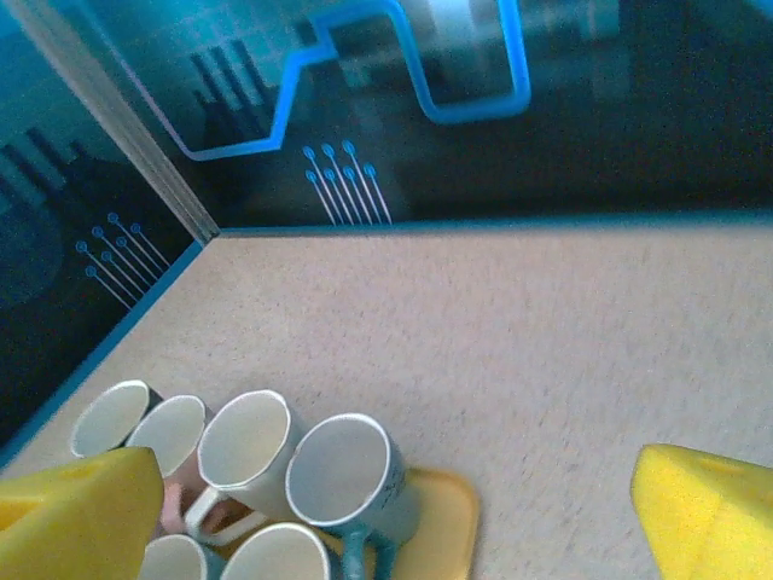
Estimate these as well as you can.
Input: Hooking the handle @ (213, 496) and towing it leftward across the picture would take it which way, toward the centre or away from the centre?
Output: away from the centre
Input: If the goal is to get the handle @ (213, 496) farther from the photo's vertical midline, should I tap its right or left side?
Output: right
